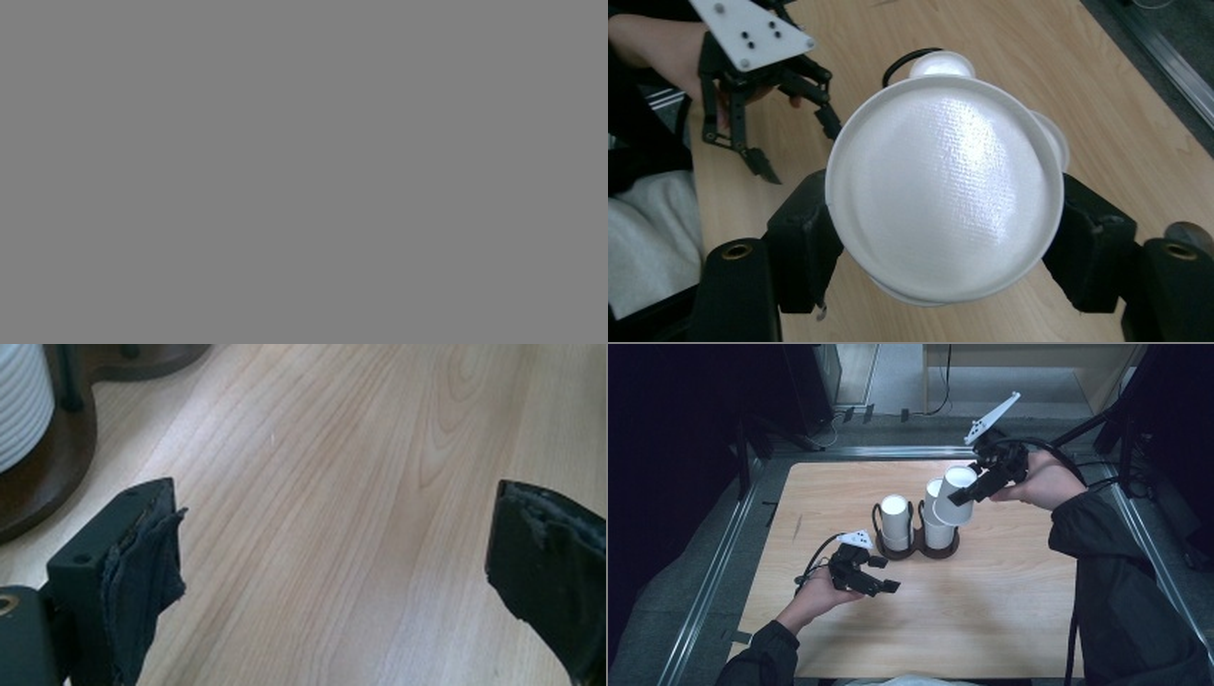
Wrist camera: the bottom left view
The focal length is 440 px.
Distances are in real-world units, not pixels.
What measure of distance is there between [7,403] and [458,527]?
20.4 centimetres

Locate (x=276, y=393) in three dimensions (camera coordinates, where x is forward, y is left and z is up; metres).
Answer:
(0.226, 0.014, 0.063)

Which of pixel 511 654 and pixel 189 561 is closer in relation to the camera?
pixel 189 561

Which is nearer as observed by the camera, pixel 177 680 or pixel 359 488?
pixel 177 680

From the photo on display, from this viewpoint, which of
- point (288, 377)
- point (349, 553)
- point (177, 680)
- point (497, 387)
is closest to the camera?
point (177, 680)

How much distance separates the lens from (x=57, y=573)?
0.068 meters

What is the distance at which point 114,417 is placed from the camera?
0.620 feet

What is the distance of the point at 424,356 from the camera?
0.281 meters

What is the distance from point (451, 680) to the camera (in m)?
0.193

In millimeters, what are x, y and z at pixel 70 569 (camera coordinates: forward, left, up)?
(67, 36, -8)

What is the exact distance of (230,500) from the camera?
0.192 meters

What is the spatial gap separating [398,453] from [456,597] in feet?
0.261

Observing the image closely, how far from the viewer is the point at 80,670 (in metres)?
0.072

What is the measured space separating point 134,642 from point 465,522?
0.636 ft

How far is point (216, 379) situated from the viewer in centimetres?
21.6

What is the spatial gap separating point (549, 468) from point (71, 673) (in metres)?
0.287

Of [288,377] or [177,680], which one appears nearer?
[177,680]

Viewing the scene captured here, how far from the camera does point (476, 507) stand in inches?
9.51

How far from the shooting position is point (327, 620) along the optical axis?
7.29 inches

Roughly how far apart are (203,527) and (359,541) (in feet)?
0.237

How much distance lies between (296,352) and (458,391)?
0.355ft

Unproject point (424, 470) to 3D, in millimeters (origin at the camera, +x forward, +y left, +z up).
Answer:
(240, -66, 24)

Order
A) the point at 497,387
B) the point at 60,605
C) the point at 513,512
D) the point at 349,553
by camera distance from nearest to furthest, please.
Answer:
the point at 60,605 → the point at 513,512 → the point at 349,553 → the point at 497,387
